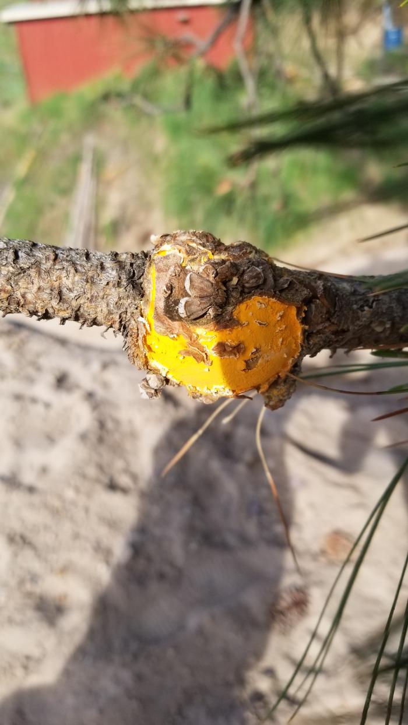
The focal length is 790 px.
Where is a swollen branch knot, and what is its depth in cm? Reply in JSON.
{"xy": [213, 320], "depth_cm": 22.8}
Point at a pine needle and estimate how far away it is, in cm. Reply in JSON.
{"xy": [274, 486], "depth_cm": 28.5}
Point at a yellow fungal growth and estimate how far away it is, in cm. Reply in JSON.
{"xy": [224, 347], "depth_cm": 23.0}
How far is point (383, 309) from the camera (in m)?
0.26
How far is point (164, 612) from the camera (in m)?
0.40
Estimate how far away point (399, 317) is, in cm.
25.8
